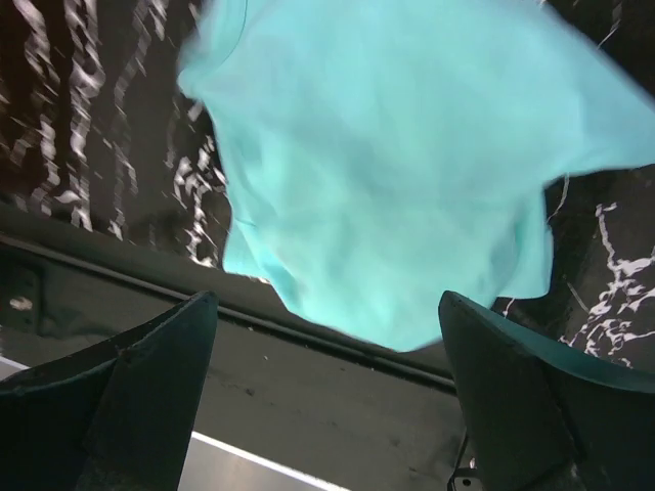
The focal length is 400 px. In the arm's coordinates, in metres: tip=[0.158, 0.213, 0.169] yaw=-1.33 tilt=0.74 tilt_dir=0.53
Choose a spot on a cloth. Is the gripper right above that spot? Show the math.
Cloth: pixel (396, 133)
Going straight down, the gripper lands at: (376, 248)
Gap right in the picture ~ 0.012 m
Gap up in the picture ~ 0.073 m
Picture right, in the arm's axes = (cos(yaw), sin(yaw)) = (cos(-1.33), sin(-1.33)) = (0.238, -0.971)
Picture up, in the arm's axes = (-sin(yaw), cos(yaw)) = (0.971, 0.238)
Move = gap right * picture right + gap up * picture up = 0.012 * (0.238, -0.971) + 0.073 * (0.971, 0.238) = (0.074, 0.006) m
Goal = tip + move = (0.158, 0.213) + (0.074, 0.006) = (0.232, 0.219) m
Length of the move = sqrt(0.074**2 + 0.006**2) = 0.074 m
Lined up (within 0.02 m)? 0.074 >= 0.02, so no
